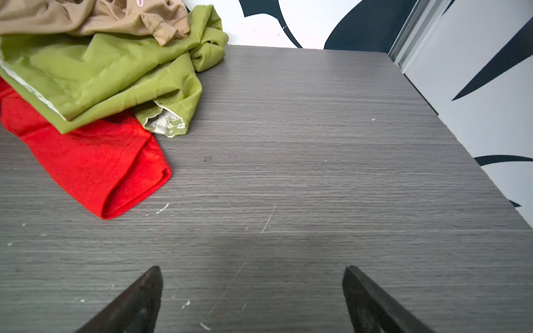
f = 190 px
Given the green cloth at (80, 78) and the red cloth at (106, 162), the object closer to the gripper's fingertips is the red cloth.
In image terms, to be aligned with the gripper, the beige cloth at (139, 17) must travel to the right.
In image terms, the vertical direction the beige cloth at (139, 17) must move to reach the green cloth at (80, 78) is down.
